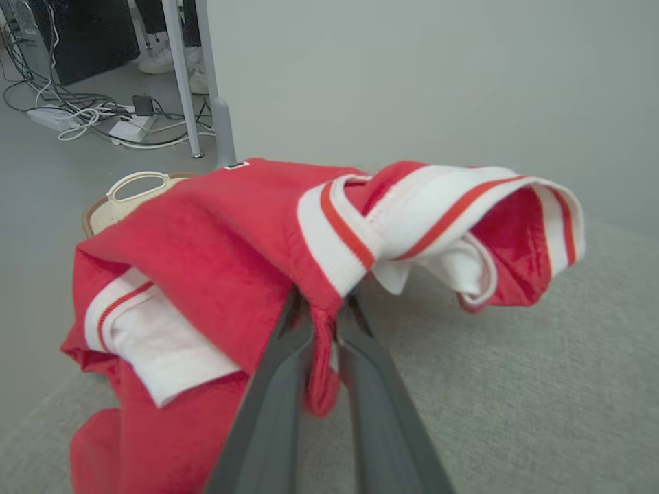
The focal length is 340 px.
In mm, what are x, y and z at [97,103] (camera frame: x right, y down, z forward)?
(-890, -552, 1302)

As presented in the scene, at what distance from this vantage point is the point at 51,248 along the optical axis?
0.749 metres

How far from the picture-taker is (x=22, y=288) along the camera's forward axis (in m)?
0.661

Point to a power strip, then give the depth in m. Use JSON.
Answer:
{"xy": [56, 118], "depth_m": 1.175}

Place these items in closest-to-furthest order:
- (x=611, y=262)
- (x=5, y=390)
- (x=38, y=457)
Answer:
(x=38, y=457), (x=611, y=262), (x=5, y=390)

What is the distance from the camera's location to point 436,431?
13.6 cm

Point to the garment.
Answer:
(222, 232)

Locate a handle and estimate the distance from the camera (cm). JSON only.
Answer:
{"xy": [125, 195], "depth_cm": 68.8}

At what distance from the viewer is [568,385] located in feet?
0.497

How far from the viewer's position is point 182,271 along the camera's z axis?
119mm

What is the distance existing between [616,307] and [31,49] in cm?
203.0

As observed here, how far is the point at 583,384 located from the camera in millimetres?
152

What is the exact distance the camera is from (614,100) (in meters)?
0.457

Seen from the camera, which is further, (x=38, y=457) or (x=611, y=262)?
(x=611, y=262)

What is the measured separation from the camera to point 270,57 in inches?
25.63

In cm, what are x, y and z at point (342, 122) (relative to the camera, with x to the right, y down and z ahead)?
(2.7, -24.1, 66.5)

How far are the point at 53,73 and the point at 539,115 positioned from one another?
1828 mm

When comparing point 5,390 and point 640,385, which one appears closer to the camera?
point 640,385

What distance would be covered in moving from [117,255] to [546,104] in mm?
588

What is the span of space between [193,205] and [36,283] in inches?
30.50
